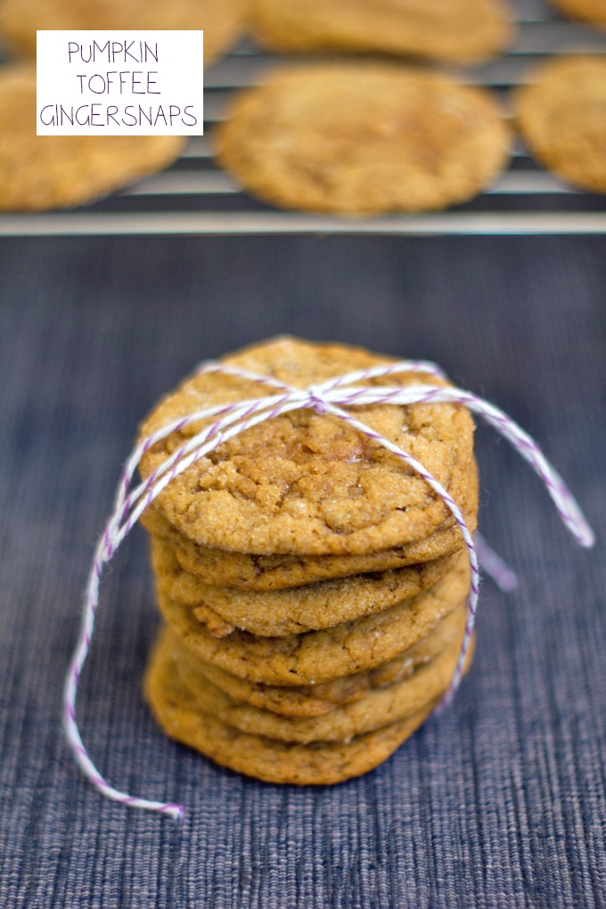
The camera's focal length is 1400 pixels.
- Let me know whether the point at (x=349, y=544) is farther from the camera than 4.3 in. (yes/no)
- yes
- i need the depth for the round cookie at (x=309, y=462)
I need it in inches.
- ~10.8 in
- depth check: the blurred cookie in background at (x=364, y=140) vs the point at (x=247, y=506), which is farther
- the blurred cookie in background at (x=364, y=140)
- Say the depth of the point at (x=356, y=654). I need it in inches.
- ~11.0 in
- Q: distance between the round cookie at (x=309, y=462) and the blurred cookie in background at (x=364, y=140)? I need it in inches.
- ~5.3 in
